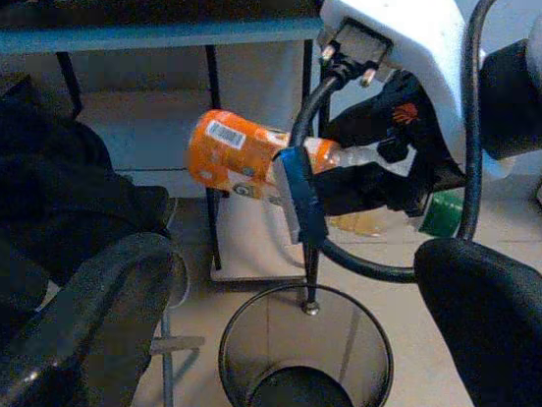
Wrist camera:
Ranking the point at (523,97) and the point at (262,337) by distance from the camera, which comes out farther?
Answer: point at (262,337)
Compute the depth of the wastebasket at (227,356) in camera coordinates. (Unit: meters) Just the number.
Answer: 0.601
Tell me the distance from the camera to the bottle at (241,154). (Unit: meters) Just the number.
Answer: 0.237
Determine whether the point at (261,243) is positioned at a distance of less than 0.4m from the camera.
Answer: No.
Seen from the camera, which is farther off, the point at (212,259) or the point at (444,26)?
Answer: point at (212,259)
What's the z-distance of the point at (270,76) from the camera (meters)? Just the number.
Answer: 0.954
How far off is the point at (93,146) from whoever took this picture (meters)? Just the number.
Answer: 0.577
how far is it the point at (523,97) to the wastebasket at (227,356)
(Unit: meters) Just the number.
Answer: 0.551
